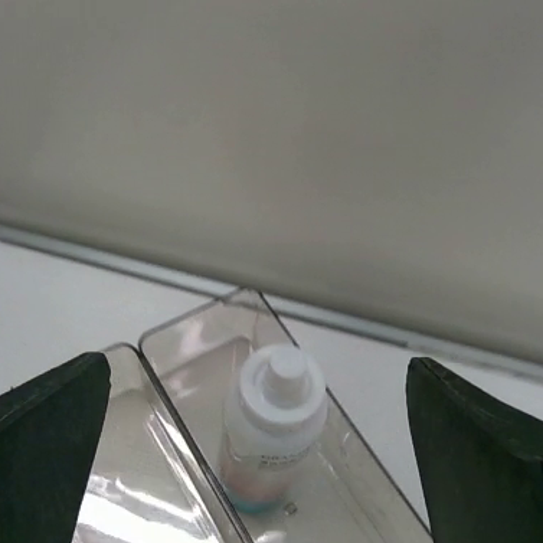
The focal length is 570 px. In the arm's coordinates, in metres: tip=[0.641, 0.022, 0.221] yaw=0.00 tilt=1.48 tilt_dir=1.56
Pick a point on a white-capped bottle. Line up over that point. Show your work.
White-capped bottle: pixel (275, 409)
Spot straight below the gripper: (222, 506)
Gap right in the picture ≈ 0.014 m
Gap up in the picture ≈ 0.015 m
Picture right, in the arm's axes = (cos(yaw), sin(yaw)) = (cos(0.00), sin(0.00)) = (1.000, 0.000)
Picture up, in the arm's axes = (-sin(yaw), cos(yaw)) = (0.000, 1.000)
Move = gap right × picture right + gap up × picture up = 0.014 × (1.000, 0.000) + 0.015 × (0.000, 1.000) = (0.014, 0.015) m
Target = tip + move = (0.641, 0.022) + (0.014, 0.015) = (0.655, 0.037) m
Distance to move = √(0.014² + 0.015²) = 0.021 m
Lined up before the move (within 0.02 m)? 0.021 ≥ 0.02, so no
